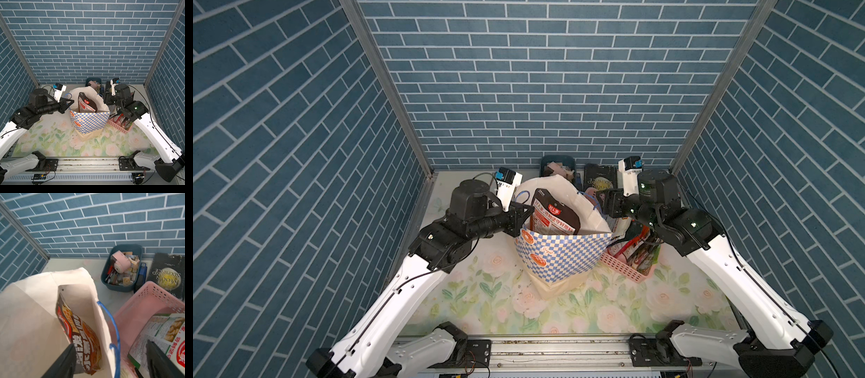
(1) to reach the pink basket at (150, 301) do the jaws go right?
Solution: yep
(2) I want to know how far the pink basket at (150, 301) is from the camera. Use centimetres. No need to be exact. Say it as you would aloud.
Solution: forty-six centimetres
